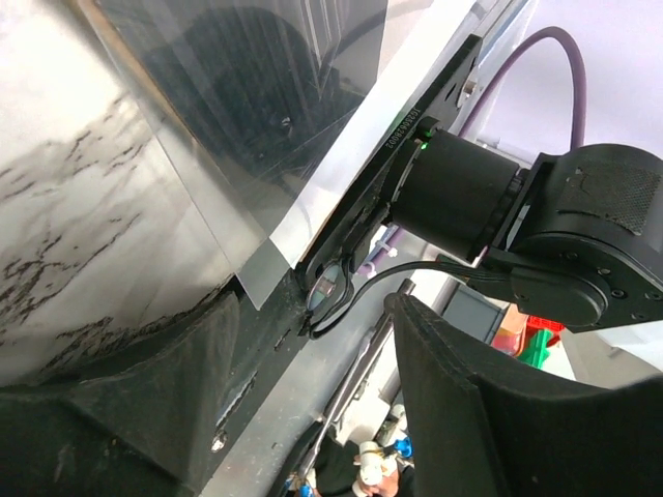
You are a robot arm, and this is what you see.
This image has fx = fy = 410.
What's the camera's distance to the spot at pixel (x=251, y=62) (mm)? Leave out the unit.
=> 88
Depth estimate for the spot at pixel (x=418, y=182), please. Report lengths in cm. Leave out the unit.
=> 21.9
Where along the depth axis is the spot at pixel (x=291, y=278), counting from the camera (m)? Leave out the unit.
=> 0.187
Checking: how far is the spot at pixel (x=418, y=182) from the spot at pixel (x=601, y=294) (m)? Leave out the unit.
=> 0.101
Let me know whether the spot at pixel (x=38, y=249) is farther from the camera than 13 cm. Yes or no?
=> no
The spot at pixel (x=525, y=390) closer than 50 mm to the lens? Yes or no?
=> no
